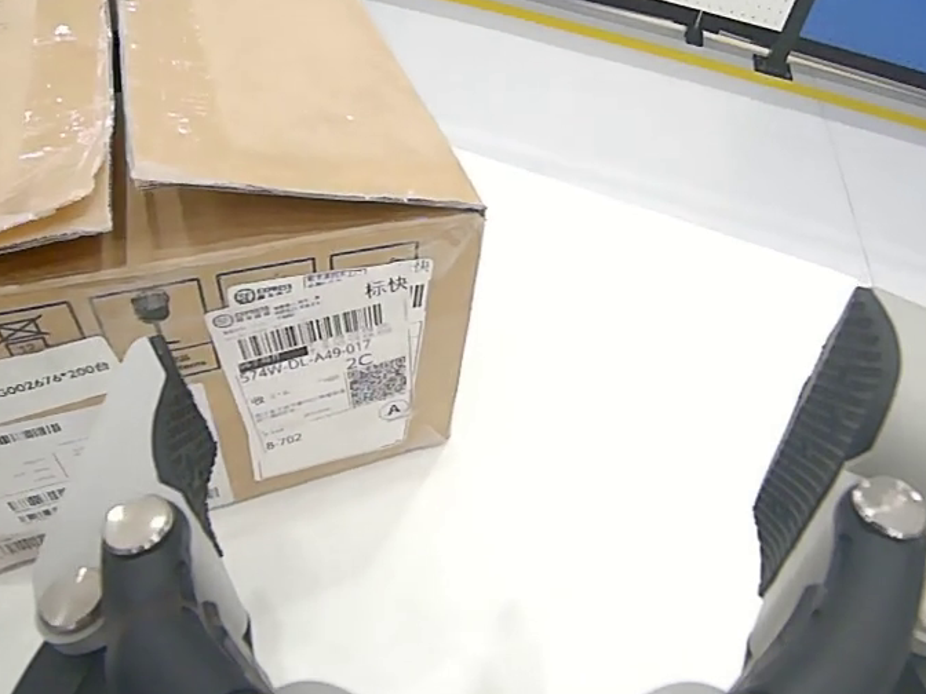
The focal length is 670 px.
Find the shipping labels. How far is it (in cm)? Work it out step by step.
Location: (327, 351)
Opposite edges: (229, 386), (419, 350)
Size in pixels = sqrt((419 - 229)^2 + (386 - 350)^2) = 193 px
Actual size: about 7.7 cm
Depth = focal length * actual size / size in pixels = 670 * 7.7 / 193 = 26.7 cm
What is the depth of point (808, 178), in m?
1.77
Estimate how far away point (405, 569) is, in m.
0.32
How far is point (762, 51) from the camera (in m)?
2.29
